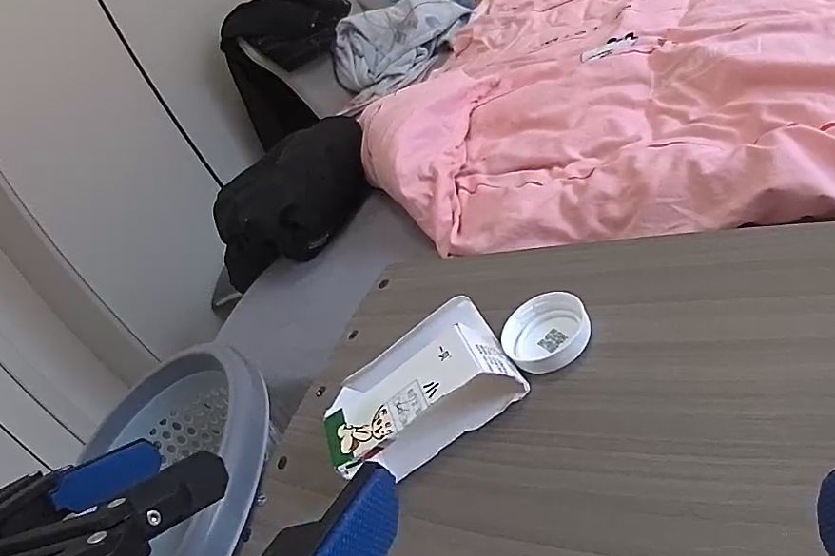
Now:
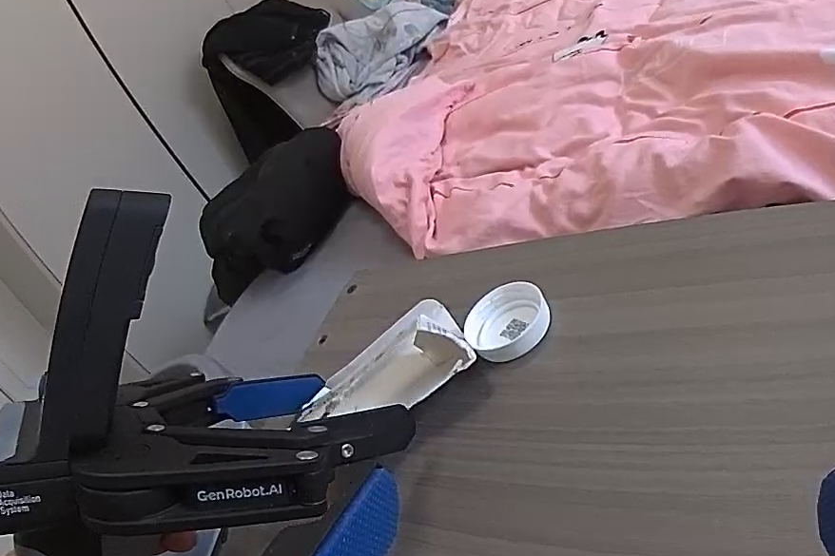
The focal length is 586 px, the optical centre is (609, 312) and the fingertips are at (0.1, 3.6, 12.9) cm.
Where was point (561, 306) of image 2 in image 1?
[598, 313]
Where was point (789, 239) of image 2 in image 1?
[829, 256]
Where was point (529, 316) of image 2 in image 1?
[569, 328]
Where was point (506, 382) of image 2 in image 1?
[538, 389]
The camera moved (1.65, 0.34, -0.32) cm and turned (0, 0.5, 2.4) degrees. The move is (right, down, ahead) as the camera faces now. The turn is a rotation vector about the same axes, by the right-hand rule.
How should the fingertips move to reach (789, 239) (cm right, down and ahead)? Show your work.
In image 1: (829, 256)
Lens distortion: too large to triangulate
Depth ≈ 24.0 cm
Right of the camera ≈ 7.7 cm
Down from the camera ≈ -3.1 cm
Offset = (right, down, depth) − fingertips = (7.7, -3.1, 24.0) − (0.1, 3.6, 12.9) = (7.6, -6.7, 11.1) cm
Would the fingertips close on that exact spot? no
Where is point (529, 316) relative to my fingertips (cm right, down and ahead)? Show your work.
In image 1: (569, 328)
Lens distortion: small
Without the rotation = (569, 328) rotated by (0, -0.5, -2.4) degrees = (565, 330)
Disparity in x = 565 − 529 = 36 px
Pixels from centre = 565 − 609 = -44 px
Depth = (focal length × move right − pixels from centre × move ahead) ÷ disparity = (586 × 1.65 − (-44) × (-0.32)) ÷ 36 = (966.9 − 14.08) ÷ 36 = 952.82 ÷ 36 = 26.5 cm
Right of the camera = (x − centre x) × depth ÷ focal length = (529 − 609) × 26.5 ÷ 586 = -3.6 cm
Down from the camera = (y − centre y) × depth ÷ focal length = (316 − 312) × 26.5 ÷ 586 = 0.2 cm
Offset = (right, down, depth) − fingertips = (-3.6, 0.2, 26.5) − (0.1, 3.6, 12.9) = (-3.7, -3.4, 13.6) cm
Would the fingertips close on that exact spot? no
